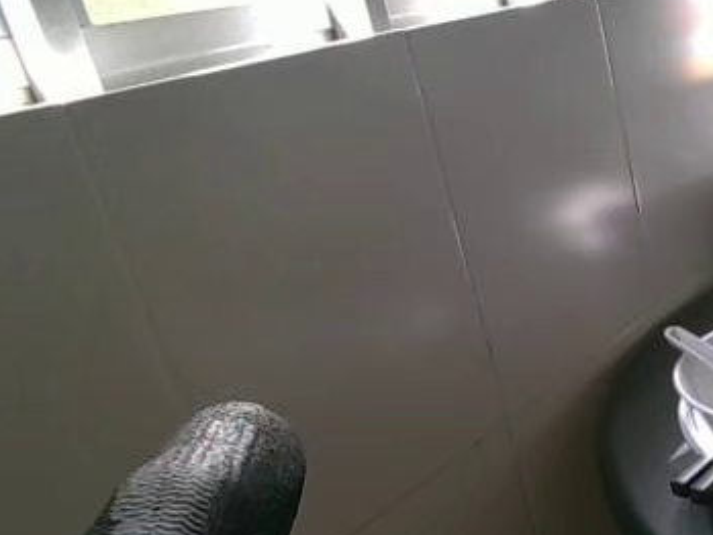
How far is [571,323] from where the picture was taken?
1.789 ft

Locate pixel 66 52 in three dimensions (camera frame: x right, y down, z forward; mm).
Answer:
(-128, -95, 400)

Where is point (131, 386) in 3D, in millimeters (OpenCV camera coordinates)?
(-91, 50, 351)

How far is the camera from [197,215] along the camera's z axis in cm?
37.4

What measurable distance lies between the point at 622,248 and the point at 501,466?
0.20 meters

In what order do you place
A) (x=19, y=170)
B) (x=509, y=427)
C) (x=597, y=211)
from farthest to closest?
1. (x=597, y=211)
2. (x=509, y=427)
3. (x=19, y=170)

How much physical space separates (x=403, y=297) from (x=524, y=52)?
18.7cm

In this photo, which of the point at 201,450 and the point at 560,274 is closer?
the point at 201,450

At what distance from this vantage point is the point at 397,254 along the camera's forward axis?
44.8 cm

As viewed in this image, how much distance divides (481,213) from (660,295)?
0.717 ft

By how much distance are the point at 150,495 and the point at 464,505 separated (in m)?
0.42

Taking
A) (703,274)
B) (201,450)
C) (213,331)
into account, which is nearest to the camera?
(201,450)

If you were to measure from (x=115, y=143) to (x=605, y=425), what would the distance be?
31.8cm

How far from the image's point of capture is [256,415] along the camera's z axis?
9.6cm

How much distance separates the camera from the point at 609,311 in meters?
0.58

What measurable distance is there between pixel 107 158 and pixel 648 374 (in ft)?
1.20

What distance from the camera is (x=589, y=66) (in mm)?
574

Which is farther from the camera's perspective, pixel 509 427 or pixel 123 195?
pixel 509 427

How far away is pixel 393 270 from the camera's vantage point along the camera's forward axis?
445 millimetres

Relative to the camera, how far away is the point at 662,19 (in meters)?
0.65

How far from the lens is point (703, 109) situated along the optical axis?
2.243 ft

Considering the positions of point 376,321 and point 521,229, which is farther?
point 521,229

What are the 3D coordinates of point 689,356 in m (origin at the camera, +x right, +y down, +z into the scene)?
(0.165, 0.044, 0.393)
